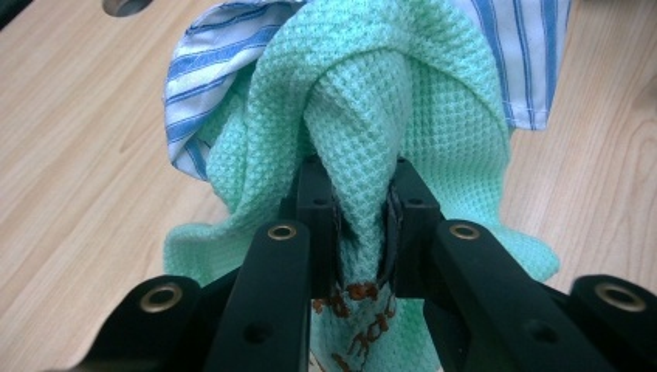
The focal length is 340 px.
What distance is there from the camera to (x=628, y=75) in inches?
8.41

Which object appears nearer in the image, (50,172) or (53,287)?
(53,287)

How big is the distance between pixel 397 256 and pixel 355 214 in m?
0.015

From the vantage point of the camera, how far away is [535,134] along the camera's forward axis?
0.205 metres

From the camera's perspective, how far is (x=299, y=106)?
0.297ft

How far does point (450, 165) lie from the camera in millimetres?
113

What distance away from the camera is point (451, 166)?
114 millimetres

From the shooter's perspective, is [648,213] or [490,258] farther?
[648,213]

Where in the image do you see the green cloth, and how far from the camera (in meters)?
(360, 155), 0.087 meters

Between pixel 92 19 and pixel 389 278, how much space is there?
13.11 inches

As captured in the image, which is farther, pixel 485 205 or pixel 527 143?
pixel 527 143

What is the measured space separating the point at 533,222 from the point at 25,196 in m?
0.319

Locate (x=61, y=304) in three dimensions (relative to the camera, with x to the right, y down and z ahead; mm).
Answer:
(-155, 69, 193)

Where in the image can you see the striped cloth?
(205, 70)

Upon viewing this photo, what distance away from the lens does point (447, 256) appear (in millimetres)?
69

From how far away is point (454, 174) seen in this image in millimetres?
116

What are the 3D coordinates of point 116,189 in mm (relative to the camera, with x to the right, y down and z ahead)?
(-138, 2, 218)

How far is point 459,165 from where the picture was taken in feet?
0.369

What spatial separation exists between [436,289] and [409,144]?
5.1cm
